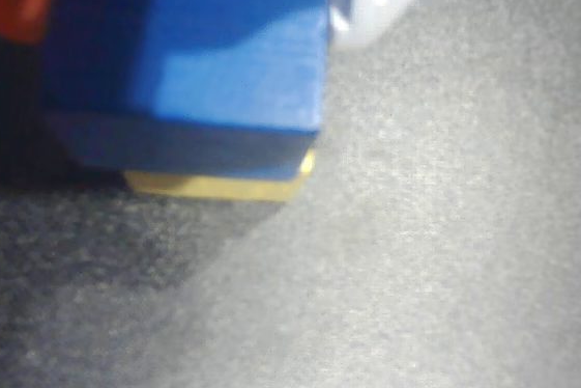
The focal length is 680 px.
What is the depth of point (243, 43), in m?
0.076
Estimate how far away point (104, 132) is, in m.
0.080
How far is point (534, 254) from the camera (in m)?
0.136
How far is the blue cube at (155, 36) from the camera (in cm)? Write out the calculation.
Actual span: about 3.1 cm
Endpoints: (49, 27), (326, 51)
Apparent span = sqrt((326 - 49)^2 + (51 - 27)^2) = 278 px
Depth = focal length * actual span / apparent span = 680 * 3.1 / 278 = 7.6 cm
